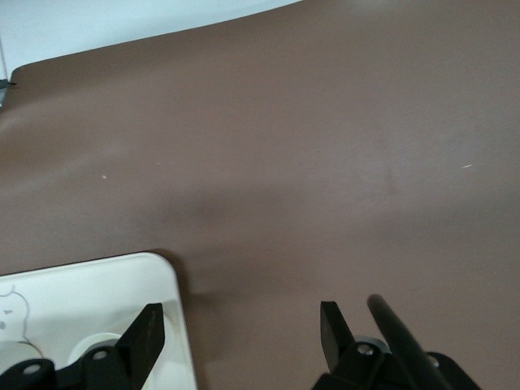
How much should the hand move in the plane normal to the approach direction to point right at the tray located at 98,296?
17.1 cm to the left; 7.5 cm down

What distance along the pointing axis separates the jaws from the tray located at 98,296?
18.1 cm

